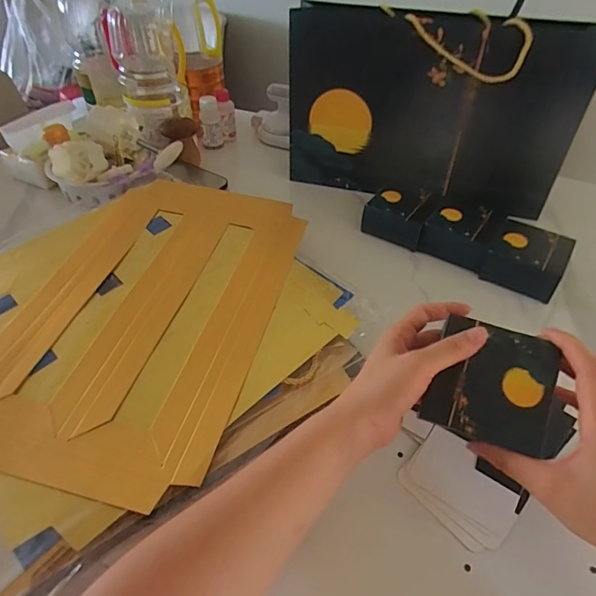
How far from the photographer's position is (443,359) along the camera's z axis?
0.326 m

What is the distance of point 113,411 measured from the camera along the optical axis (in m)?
0.393

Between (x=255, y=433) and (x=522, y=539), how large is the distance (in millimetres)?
230

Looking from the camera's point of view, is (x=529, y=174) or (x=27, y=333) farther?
(x=529, y=174)

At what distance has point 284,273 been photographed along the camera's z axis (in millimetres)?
510

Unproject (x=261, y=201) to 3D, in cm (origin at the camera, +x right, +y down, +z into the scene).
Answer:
(-4.8, -12.8, 58.6)

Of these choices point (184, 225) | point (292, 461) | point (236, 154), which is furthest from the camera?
point (236, 154)

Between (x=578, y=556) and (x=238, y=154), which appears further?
(x=238, y=154)

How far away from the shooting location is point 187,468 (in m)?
0.358

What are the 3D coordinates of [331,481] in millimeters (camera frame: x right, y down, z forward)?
(25, 133, 320)

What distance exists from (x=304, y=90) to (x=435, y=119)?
184mm

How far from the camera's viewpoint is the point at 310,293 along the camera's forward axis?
1.601 ft

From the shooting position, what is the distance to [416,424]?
0.414 meters

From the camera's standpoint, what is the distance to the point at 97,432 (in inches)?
15.01

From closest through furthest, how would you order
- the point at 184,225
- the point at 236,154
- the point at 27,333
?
the point at 27,333 → the point at 184,225 → the point at 236,154

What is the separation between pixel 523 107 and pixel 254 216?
0.371 metres

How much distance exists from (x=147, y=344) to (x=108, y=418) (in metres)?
0.082

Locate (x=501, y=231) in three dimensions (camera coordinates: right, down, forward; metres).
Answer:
(0.256, -0.084, 0.555)

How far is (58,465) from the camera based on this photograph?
14.24 inches

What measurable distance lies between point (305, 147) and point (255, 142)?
0.643 ft

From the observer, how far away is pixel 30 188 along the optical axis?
67.2 cm

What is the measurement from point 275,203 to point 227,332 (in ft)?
0.715

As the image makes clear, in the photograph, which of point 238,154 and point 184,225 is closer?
point 184,225
